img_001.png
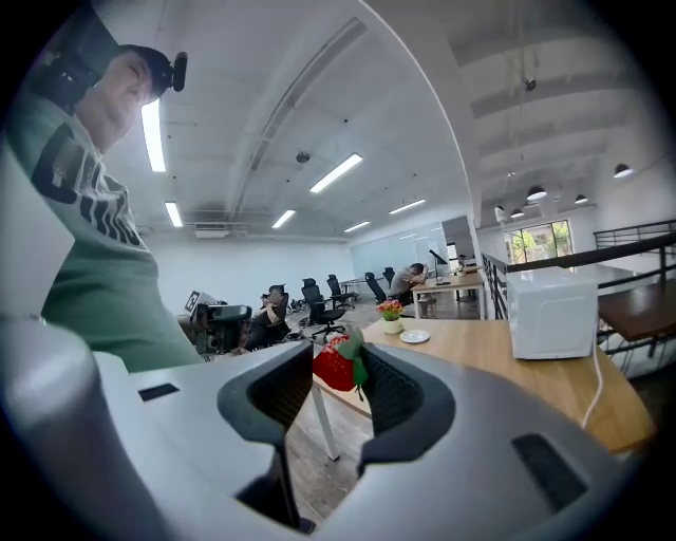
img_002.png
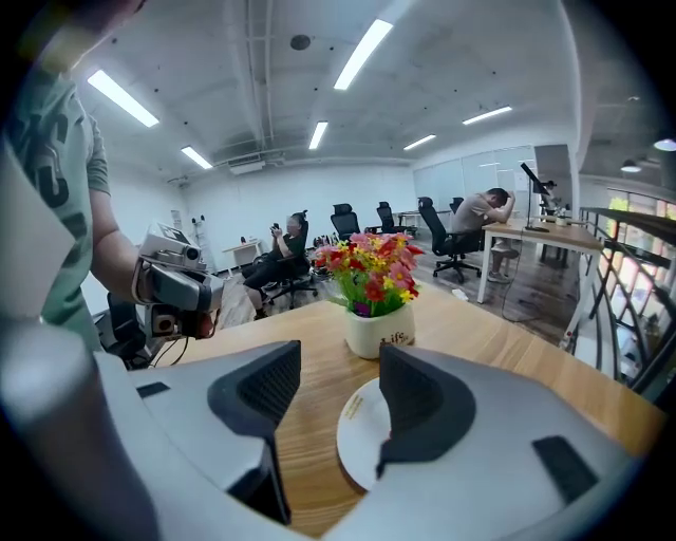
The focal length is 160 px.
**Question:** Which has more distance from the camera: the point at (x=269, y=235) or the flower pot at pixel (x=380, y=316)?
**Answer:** the point at (x=269, y=235)

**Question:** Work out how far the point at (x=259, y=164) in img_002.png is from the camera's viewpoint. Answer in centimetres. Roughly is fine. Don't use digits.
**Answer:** three hundred sixty-nine centimetres

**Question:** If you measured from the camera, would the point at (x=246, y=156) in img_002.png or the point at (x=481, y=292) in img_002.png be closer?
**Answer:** the point at (x=481, y=292) in img_002.png

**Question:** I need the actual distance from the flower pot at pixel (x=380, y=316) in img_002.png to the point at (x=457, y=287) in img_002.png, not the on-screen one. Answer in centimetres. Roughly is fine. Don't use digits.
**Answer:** one hundred ninety-two centimetres

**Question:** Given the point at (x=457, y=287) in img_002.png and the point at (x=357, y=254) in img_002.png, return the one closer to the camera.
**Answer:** the point at (x=357, y=254) in img_002.png

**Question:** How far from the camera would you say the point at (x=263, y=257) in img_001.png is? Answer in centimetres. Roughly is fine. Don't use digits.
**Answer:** five hundred ten centimetres

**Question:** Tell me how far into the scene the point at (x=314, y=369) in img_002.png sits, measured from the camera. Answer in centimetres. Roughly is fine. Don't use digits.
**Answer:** twenty-four centimetres

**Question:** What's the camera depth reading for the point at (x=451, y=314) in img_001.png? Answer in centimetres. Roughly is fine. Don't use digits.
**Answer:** two hundred seventy centimetres

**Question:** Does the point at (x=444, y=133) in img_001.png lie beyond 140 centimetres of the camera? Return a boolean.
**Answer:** true

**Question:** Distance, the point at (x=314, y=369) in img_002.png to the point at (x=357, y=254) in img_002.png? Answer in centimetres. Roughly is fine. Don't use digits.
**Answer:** twenty centimetres

